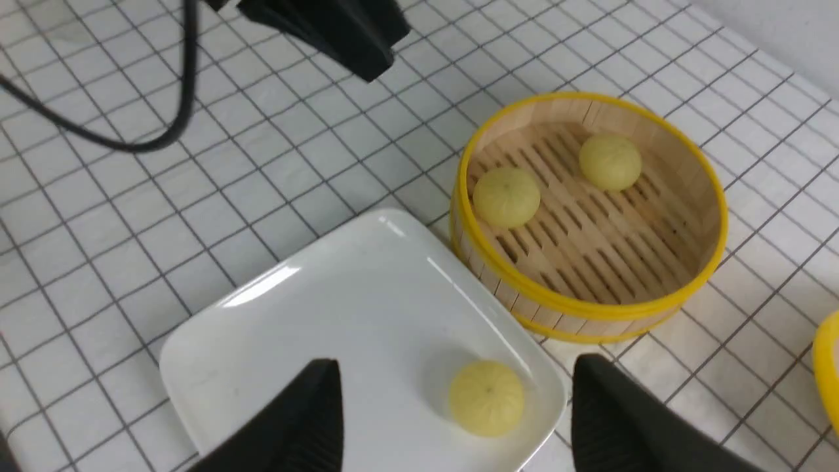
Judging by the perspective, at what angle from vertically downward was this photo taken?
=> 33°.
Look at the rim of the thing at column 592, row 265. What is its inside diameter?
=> 21.6 centimeters.
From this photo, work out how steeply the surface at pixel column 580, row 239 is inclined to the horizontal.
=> 0°.
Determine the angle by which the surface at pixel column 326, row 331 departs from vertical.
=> 89°.
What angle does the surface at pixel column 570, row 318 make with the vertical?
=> 2°.
